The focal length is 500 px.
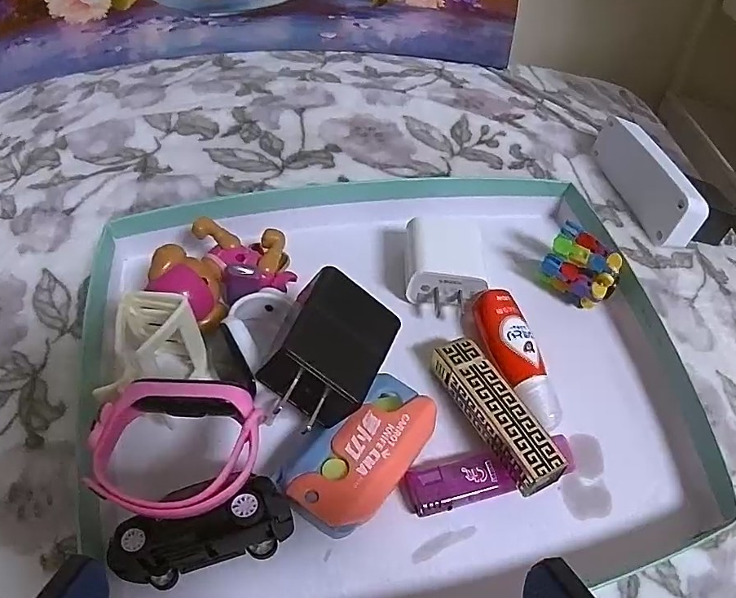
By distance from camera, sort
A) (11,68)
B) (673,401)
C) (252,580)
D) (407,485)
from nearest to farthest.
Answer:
(252,580), (407,485), (673,401), (11,68)

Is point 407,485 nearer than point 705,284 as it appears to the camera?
Yes

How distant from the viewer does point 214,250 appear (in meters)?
0.244

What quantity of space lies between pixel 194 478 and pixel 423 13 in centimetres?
46.3

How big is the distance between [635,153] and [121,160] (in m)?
0.387

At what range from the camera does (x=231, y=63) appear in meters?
0.444

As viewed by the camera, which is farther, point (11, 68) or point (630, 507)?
point (11, 68)

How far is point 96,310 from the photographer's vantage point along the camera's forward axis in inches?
8.77

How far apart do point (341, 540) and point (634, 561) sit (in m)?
0.141

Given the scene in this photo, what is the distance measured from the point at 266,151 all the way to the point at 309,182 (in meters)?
0.051

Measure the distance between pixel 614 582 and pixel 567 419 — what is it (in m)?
0.084

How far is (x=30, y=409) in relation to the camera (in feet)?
0.685

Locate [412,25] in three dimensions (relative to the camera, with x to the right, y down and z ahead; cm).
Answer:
(5.0, -27.9, 45.4)

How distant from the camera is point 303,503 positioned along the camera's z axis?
6.83 inches

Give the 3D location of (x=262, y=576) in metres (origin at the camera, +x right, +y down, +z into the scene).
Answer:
(-0.041, 0.108, 0.172)

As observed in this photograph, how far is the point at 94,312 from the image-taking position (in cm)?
22.1

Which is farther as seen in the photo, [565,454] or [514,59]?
[514,59]

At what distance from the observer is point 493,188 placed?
1.001 feet

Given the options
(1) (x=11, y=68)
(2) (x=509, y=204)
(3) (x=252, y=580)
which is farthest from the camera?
(1) (x=11, y=68)

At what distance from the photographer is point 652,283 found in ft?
1.008

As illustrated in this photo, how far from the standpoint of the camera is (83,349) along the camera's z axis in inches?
7.96

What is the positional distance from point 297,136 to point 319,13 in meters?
0.185

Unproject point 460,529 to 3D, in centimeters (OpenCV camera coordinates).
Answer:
(4.1, 9.5, 19.3)
